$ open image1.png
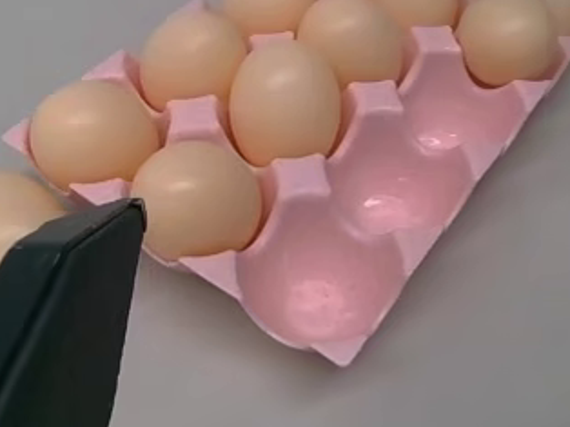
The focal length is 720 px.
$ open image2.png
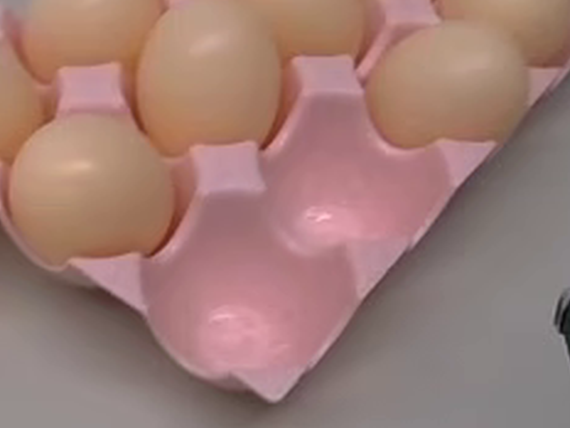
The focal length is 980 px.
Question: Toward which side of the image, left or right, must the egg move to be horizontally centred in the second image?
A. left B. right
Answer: B.

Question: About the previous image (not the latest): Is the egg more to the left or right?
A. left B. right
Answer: A.

